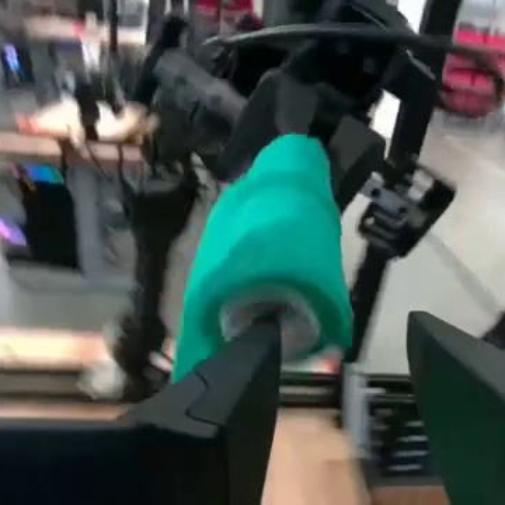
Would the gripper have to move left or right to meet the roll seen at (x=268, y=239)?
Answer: left
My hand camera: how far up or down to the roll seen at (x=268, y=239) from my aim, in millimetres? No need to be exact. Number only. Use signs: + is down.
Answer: -16
